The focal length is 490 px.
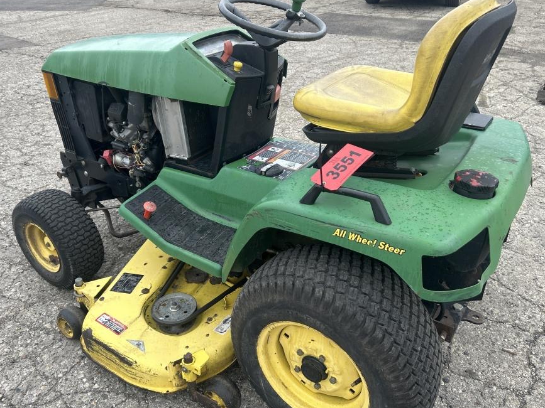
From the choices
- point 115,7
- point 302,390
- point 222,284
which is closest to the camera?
point 302,390

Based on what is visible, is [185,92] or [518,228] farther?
[518,228]

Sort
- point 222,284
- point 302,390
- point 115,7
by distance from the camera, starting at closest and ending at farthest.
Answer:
point 302,390 < point 222,284 < point 115,7

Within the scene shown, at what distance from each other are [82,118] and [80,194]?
1.43 ft

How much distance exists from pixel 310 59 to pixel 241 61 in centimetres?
424

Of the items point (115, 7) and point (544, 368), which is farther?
point (115, 7)

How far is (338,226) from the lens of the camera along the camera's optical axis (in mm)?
1537

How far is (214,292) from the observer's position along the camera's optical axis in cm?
227

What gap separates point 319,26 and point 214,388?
1684mm

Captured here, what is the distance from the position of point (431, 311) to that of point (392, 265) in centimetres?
59

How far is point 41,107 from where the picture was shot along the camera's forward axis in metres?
5.14

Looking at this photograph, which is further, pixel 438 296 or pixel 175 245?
pixel 175 245

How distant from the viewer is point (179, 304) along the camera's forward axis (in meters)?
2.15

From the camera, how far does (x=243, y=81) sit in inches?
86.6

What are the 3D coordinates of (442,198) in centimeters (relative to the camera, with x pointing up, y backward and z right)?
(2, -164, 56)

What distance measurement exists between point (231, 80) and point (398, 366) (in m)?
1.33

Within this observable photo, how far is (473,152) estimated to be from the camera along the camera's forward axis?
1977 mm

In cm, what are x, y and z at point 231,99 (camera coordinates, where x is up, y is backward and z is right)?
(47, -217, -19)

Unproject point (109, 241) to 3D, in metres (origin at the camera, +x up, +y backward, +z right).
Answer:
(-0.24, -3.05, -1.03)

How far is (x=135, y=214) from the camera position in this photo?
2330mm

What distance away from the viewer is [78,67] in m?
2.46

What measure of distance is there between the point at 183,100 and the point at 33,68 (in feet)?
16.8

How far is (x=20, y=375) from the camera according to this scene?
6.95 ft
